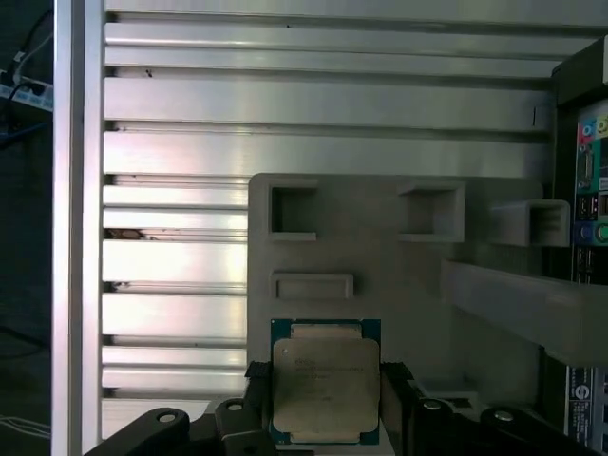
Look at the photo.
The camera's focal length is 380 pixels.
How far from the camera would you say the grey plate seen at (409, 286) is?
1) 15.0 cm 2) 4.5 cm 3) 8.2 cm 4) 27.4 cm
4) 27.4 cm
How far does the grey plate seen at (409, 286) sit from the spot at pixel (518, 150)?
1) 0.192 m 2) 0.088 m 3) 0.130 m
3) 0.130 m
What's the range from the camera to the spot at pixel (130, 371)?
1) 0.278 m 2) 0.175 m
1) 0.278 m
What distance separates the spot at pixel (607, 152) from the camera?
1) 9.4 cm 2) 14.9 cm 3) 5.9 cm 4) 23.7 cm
4) 23.7 cm
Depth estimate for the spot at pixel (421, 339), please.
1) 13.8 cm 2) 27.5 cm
2) 27.5 cm
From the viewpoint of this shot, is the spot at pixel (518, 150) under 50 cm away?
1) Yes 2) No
1) Yes
